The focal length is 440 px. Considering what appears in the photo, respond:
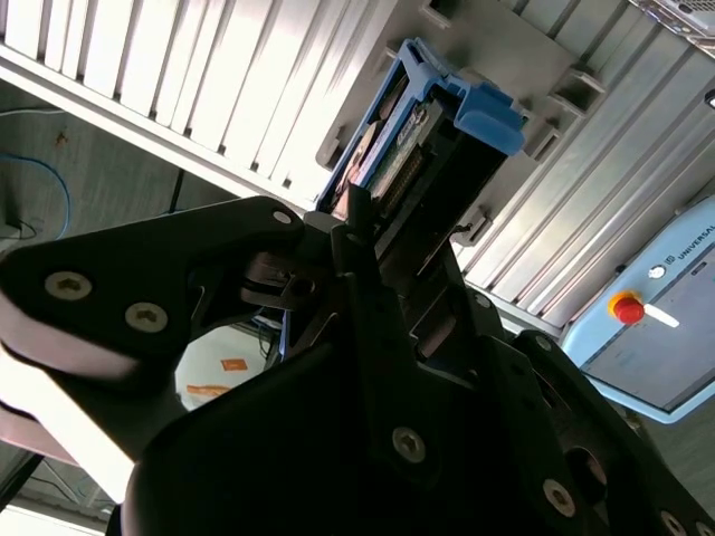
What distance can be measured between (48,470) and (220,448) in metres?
2.68

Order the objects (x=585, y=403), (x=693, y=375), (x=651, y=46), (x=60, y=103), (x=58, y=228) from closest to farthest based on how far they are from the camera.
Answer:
(x=585, y=403) → (x=651, y=46) → (x=60, y=103) → (x=693, y=375) → (x=58, y=228)

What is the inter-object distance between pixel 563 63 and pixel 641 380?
416 millimetres

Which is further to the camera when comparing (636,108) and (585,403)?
(636,108)

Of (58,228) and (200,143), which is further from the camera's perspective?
(58,228)

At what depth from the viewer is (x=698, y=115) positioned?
42.9 centimetres

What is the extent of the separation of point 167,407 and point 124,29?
0.48 metres

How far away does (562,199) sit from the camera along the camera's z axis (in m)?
0.48

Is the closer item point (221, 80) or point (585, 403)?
point (585, 403)

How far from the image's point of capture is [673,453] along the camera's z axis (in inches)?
77.08

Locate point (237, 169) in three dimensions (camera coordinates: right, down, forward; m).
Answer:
(-0.133, -0.108, 0.496)

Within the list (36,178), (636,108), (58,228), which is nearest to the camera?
(636,108)

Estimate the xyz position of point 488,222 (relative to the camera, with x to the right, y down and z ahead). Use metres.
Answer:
(0.143, -0.046, 0.475)

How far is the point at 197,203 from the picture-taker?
1.42m

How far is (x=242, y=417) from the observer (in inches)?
2.61

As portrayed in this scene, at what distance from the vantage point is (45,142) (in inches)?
53.48

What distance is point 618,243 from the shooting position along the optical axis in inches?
19.91

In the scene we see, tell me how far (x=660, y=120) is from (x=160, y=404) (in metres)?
0.52

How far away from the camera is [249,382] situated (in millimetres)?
73

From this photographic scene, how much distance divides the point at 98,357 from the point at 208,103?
0.45m

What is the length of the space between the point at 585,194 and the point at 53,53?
578 millimetres

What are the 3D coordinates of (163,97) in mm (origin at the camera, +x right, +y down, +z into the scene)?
(-202, -177, 462)

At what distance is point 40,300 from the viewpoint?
6.6cm
